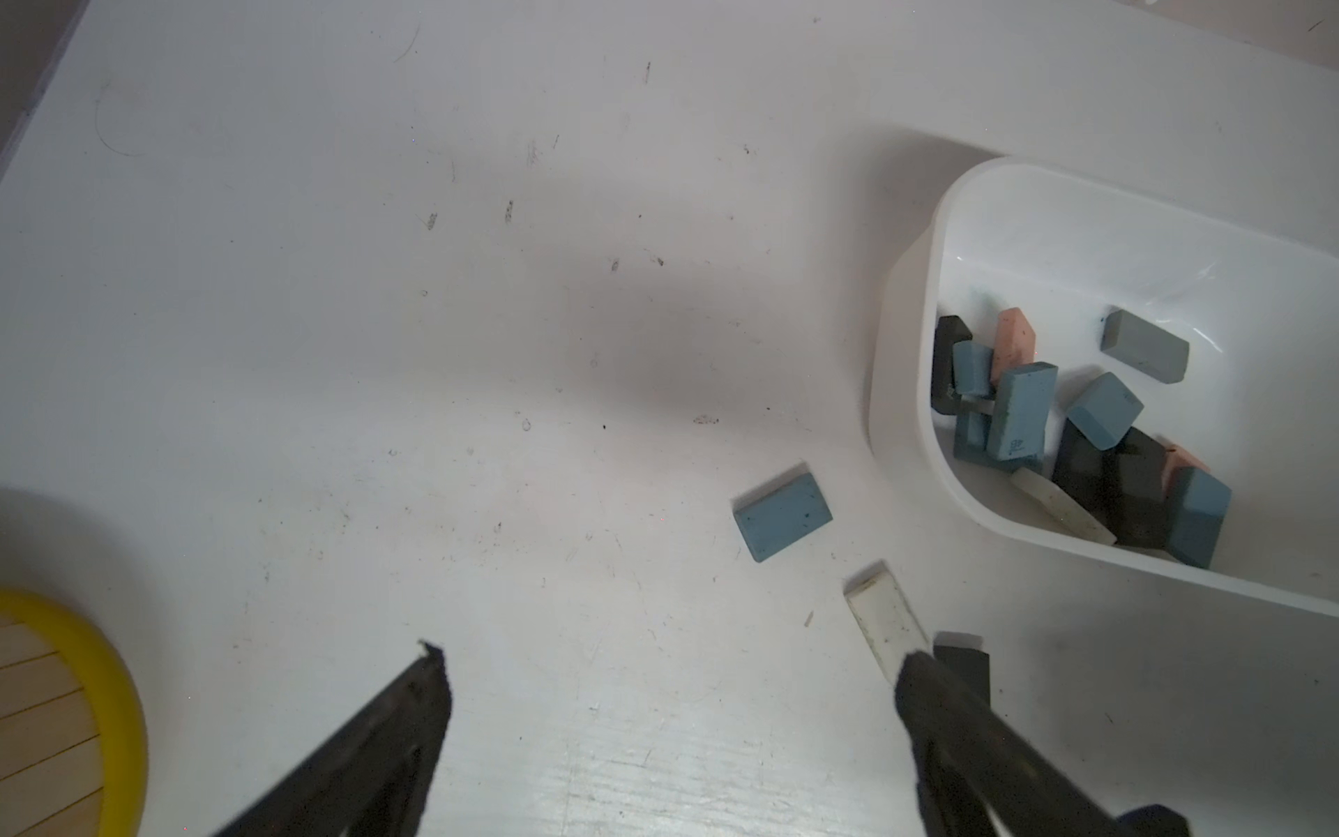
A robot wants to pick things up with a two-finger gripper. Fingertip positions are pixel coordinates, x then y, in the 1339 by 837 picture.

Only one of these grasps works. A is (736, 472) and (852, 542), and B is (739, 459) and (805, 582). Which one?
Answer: B

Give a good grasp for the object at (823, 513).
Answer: [[758, 471], [801, 561]]

